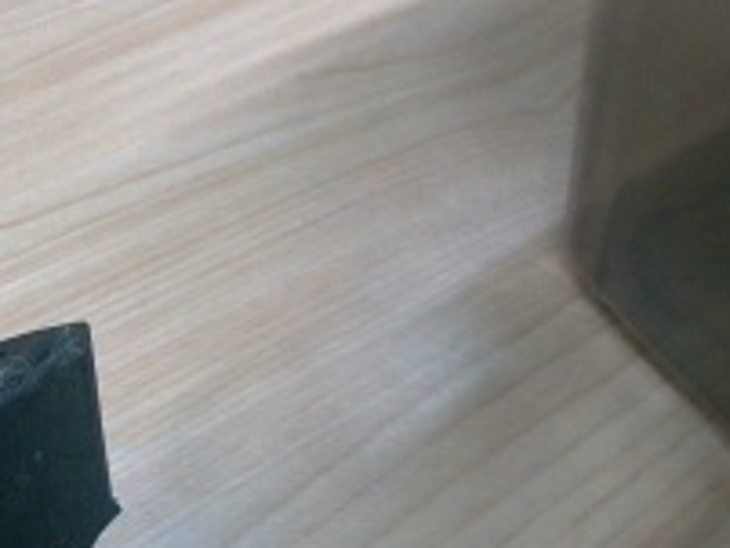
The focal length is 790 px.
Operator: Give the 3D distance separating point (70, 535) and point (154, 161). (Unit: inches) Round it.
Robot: Best guess: 5 inches.
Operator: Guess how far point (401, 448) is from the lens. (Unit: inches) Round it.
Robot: 6 inches or so.
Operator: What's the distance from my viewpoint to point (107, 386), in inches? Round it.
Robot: Somewhere near 6 inches.
